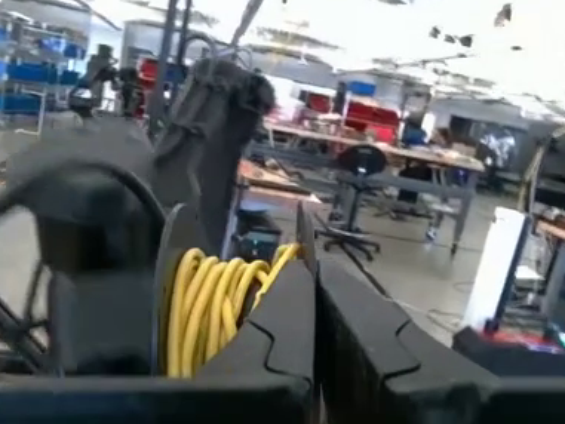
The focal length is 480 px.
1. I want to know how far the spot at 371,132 is from the camera. Report lengths in metres. Number only.
5.06
2. I want to know how far the spot at 398,309 is from the camera. Report lengths in metres. Number only.
0.08
3. I want to know how far the spot at 429,307 is from the camera. Report lengths in metres. Number only.
3.61
